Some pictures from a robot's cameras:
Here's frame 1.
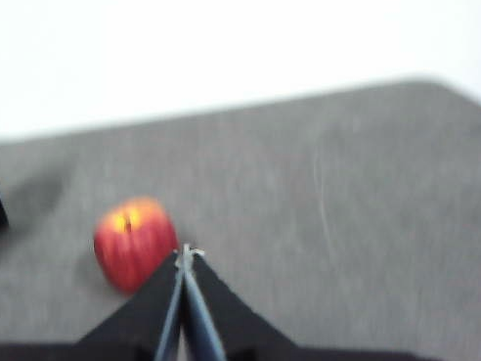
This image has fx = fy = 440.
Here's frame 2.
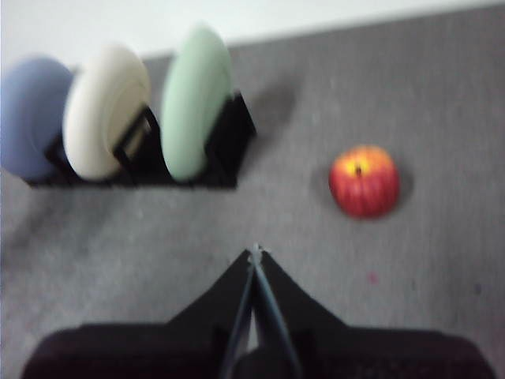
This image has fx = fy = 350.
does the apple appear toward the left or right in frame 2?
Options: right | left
right
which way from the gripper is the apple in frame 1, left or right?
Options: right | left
left
